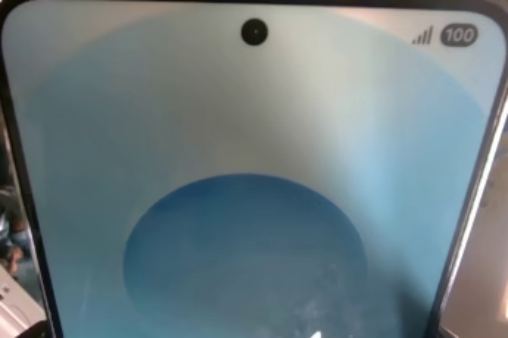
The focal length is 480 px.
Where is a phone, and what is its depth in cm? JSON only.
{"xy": [252, 125], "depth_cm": 6.7}
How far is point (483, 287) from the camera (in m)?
2.791
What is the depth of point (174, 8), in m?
0.060
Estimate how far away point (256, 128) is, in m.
0.068
